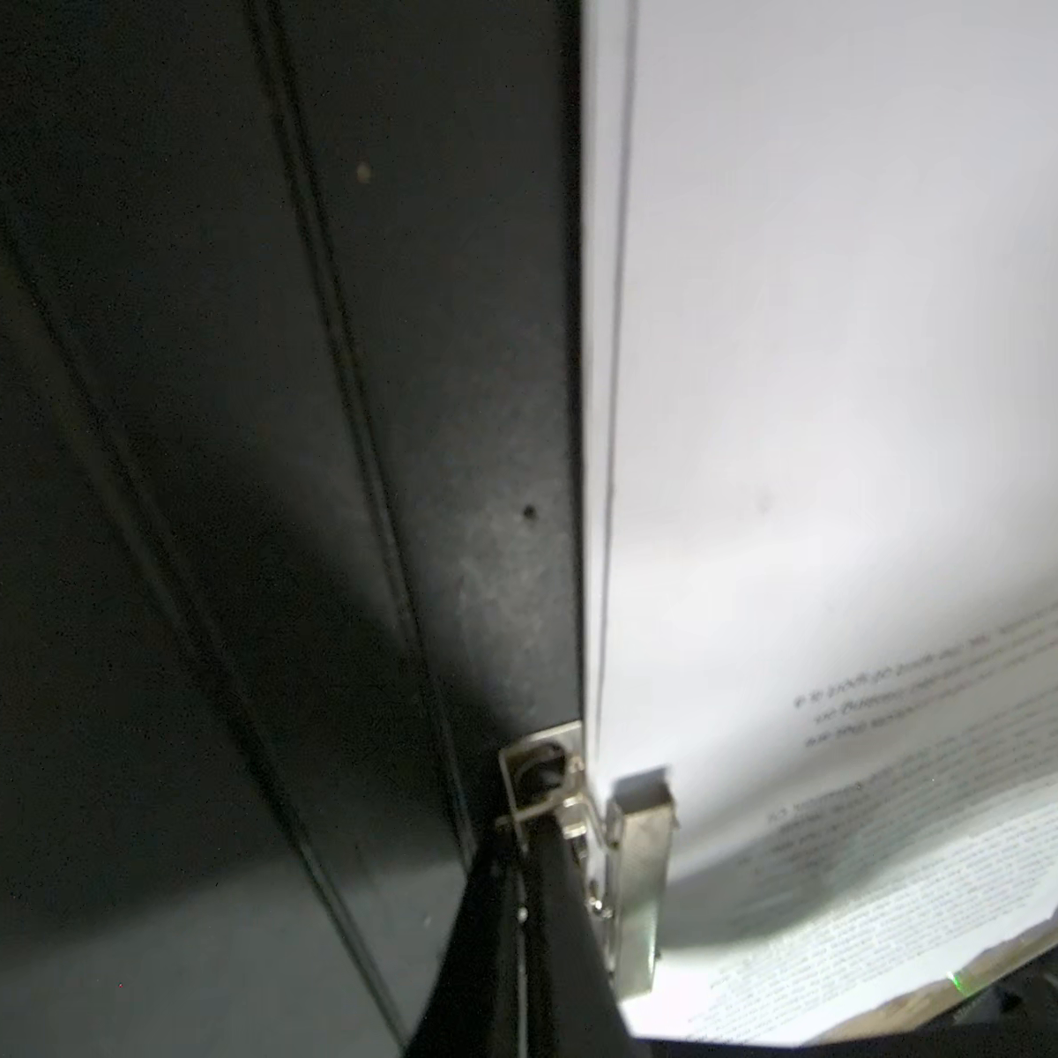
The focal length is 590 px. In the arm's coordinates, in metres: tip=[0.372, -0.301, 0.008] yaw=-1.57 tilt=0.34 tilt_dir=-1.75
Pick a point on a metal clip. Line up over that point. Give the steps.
Metal clip: at (636, 880)
Where the gripper would land: (524, 821)
Error right in the image ≈ 0.019 m
Error up in the image ≈ -0.016 m
Image right, in the arm's axes = (cos(yaw), sin(yaw)) = (cos(-1.57), sin(-1.57)) = (0.001, -1.000)
Image up, in the arm's axes = (-sin(yaw), cos(yaw)) = (1.000, 0.001)
Move = error right × image right + error up × image up = 0.019 × (0.001, -1.000) + (-0.016) × (1.000, 0.001) = (-0.016, -0.019) m
Target = tip + move = (0.372, -0.301) + (-0.016, -0.019) = (0.356, -0.320) m
Distance to move = √((-0.016)² + (-0.019)²) = 0.025 m
Lined up before moving (within 0.02 m)? 0.025 ≥ 0.02, so no
